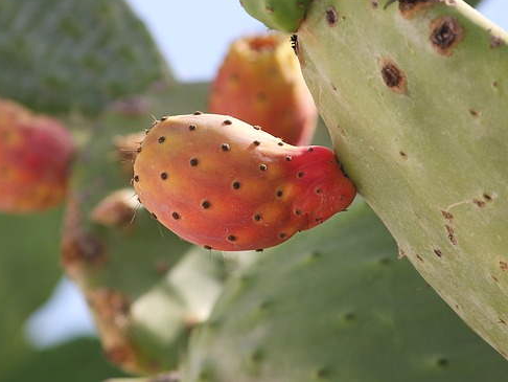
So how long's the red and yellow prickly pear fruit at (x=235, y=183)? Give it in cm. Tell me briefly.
It's about 7.8 centimeters long.
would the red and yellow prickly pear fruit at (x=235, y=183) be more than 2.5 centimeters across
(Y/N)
Y
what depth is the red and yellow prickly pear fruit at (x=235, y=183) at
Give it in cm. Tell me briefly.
About 55.6 centimeters from the camera.
